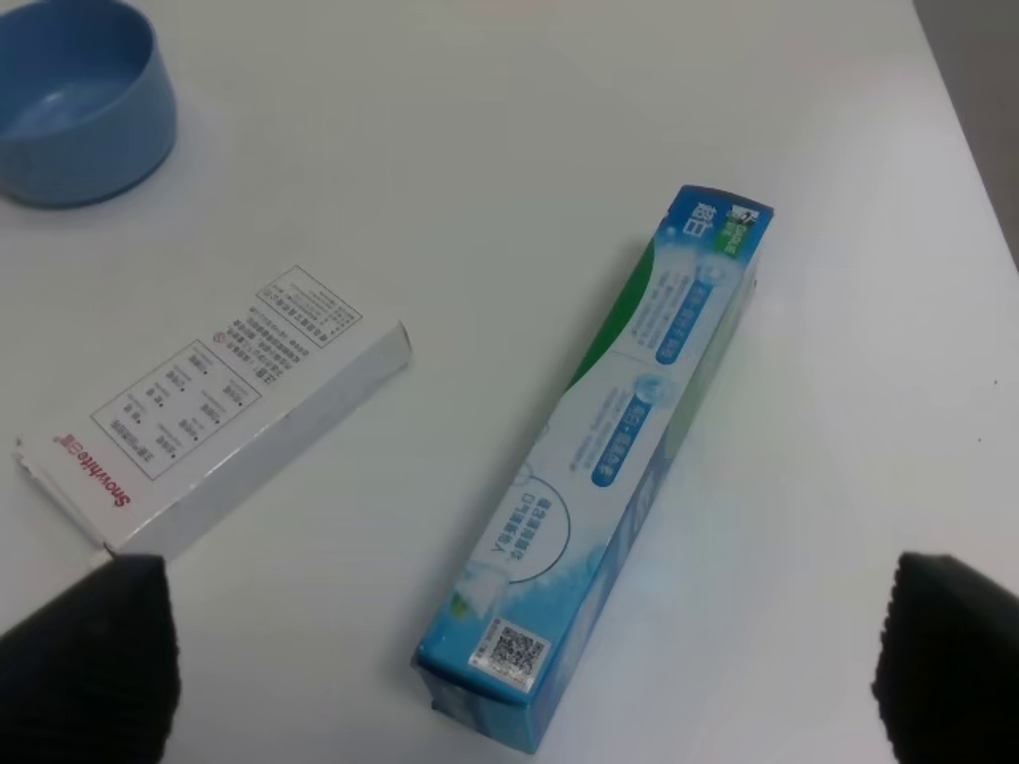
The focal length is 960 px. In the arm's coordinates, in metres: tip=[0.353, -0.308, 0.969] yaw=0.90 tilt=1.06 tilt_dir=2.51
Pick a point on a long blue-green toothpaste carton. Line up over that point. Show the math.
Long blue-green toothpaste carton: at (613, 462)
Spot straight below the gripper: below the image
Error right in the image ≈ 0.018 m
Error up in the image ≈ 0.104 m
Image right, in the arm's axes = (cos(yaw), sin(yaw)) = (cos(0.90), sin(0.90)) = (0.622, 0.783)
Image up, in the arm's axes = (-sin(yaw), cos(yaw)) = (-0.783, 0.622)
Move = error right * image right + error up * image up = 0.018 * (0.622, 0.783) + 0.104 * (-0.783, 0.622) = (-0.070, 0.079) m
Goal = tip + move = (0.353, -0.308) + (-0.070, 0.079) = (0.283, -0.229) m
Distance to move = sqrt((-0.070)^2 + 0.079^2) = 0.106 m
Lined up before the move (within 0.02 m)? 0.106 >= 0.02, so no
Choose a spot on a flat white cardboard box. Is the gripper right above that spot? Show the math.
Flat white cardboard box: at (225, 420)
Spot straight below the gripper: below the image
Error right in the image ≈ -0.110 m
Error up in the image ≈ 0.144 m
Image right, in the arm's axes = (cos(yaw), sin(yaw)) = (cos(0.90), sin(0.90)) = (0.622, 0.783)
Image up, in the arm's axes = (-sin(yaw), cos(yaw)) = (-0.783, 0.622)
Move = error right * image right + error up * image up = -0.110 * (0.622, 0.783) + 0.144 * (-0.783, 0.622) = (-0.181, 0.003) m
Goal = tip + move = (0.353, -0.308) + (-0.181, 0.003) = (0.172, -0.305) m
Distance to move = sqrt((-0.181)^2 + 0.003^2) = 0.181 m
Lined up (within 0.02 m)? 0.181 >= 0.02, so no
